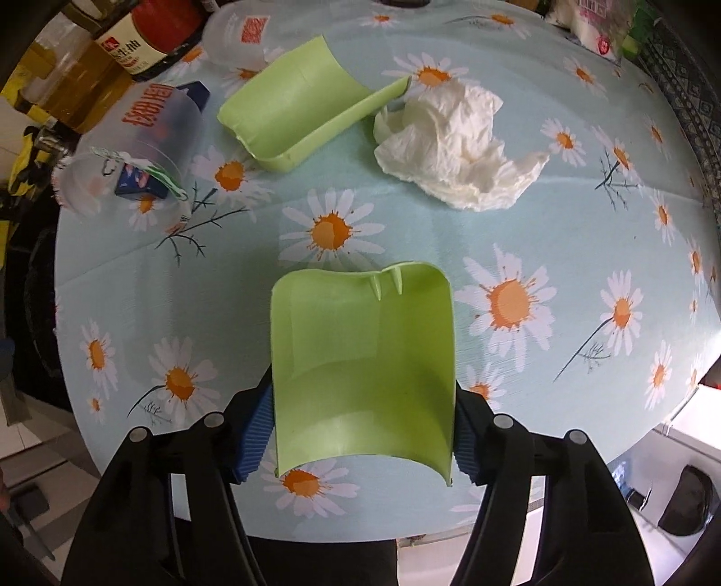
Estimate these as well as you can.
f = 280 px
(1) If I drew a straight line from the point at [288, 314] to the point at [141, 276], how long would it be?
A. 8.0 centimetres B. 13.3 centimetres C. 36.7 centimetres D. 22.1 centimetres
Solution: B.
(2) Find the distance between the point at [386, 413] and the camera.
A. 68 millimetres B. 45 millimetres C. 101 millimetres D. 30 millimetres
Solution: C.
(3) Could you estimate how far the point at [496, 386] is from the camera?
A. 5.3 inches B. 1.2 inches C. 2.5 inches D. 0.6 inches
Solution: A.
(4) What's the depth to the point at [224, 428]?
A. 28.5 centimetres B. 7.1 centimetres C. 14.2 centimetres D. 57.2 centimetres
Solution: B.
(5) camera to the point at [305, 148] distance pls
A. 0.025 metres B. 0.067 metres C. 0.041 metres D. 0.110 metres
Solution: D.
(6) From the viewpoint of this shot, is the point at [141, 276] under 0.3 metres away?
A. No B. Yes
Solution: B.
